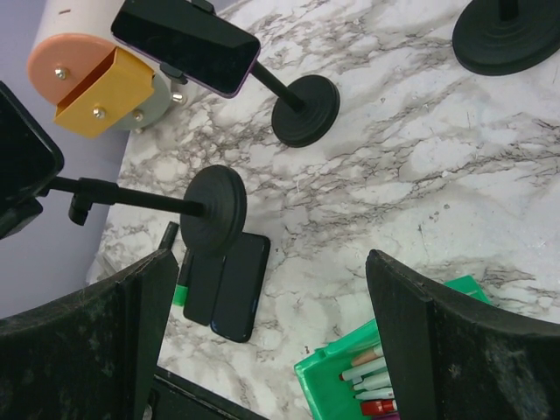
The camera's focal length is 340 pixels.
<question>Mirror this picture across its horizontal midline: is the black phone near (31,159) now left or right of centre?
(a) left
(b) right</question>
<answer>(a) left</answer>
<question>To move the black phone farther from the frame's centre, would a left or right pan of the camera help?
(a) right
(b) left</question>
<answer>(a) right</answer>
